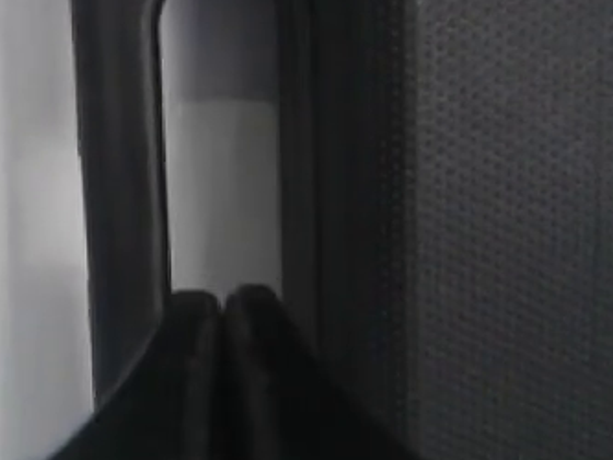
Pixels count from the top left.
Using the camera on the wrist, should the hand be nudged up or down to point right at the case at x=549, y=118?
up
Before grasping the case at x=549, y=118, does the gripper need to go left? Reply YES or NO.
NO
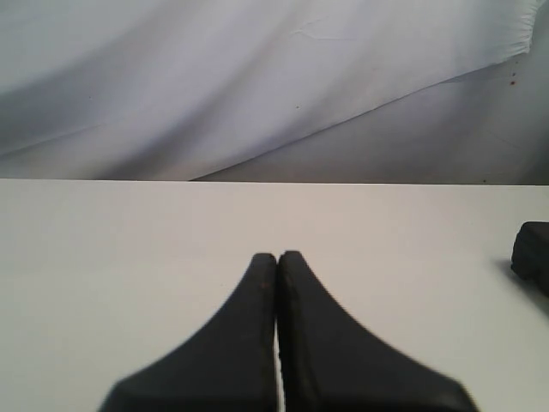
Before grasping the case at x=533, y=252, does the gripper need to go left? Reply YES or NO.
NO
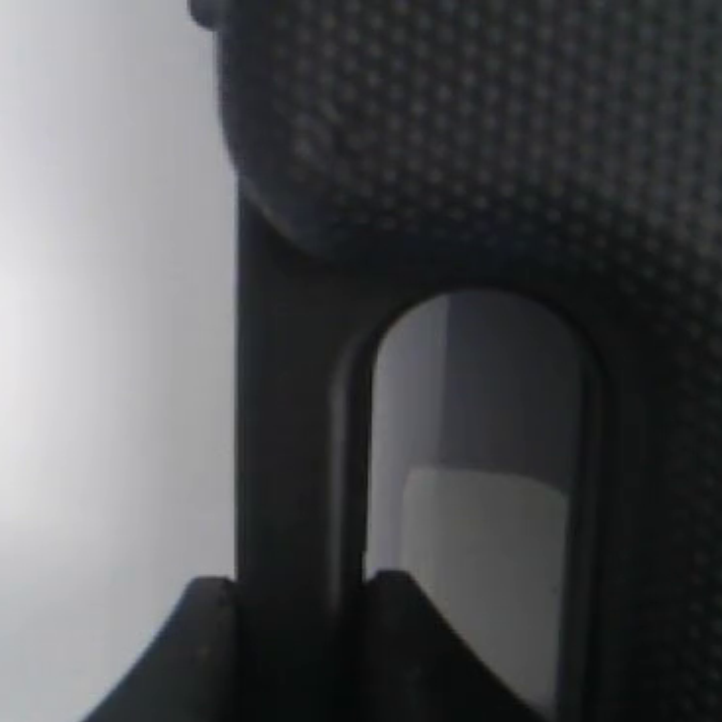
Before grasping the dotted case shell at x=648, y=237, does the gripper need to go left? Reply YES or NO.
NO
